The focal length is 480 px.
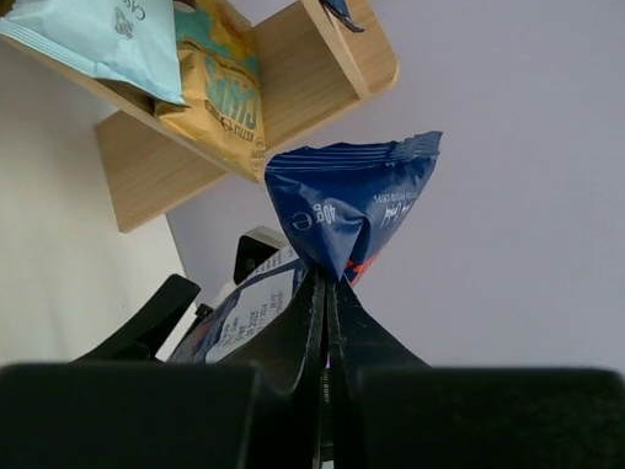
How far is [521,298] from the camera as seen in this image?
0.739 metres

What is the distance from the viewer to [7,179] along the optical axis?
59.1cm

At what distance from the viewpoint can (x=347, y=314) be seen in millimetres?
106

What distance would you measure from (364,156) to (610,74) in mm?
778

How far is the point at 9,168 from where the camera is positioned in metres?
0.601

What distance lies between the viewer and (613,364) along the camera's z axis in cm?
68.6

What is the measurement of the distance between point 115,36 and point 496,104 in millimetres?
608

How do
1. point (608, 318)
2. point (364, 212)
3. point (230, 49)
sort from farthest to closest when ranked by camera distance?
point (608, 318)
point (230, 49)
point (364, 212)

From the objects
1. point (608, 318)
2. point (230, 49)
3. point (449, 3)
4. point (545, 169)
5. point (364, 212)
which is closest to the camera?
point (364, 212)

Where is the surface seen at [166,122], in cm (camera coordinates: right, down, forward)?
(-15.1, -11.6, 50.2)

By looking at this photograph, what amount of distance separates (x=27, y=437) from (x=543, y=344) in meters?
0.800

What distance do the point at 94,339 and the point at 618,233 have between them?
0.749 m

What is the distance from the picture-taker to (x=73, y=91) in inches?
31.13

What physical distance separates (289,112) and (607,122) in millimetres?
496

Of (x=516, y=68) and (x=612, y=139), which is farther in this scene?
(x=516, y=68)

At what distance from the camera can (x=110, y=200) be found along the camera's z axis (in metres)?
0.755

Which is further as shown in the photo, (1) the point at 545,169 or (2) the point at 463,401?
(1) the point at 545,169

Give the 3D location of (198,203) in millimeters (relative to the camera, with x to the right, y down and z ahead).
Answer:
(-222, -61, 953)

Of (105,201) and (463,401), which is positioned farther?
(105,201)

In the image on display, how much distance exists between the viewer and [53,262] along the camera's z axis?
1.959 feet

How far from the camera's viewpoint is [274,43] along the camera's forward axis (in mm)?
694

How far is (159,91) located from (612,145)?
0.662 meters

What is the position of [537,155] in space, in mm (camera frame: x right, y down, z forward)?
(363, -127, 753)
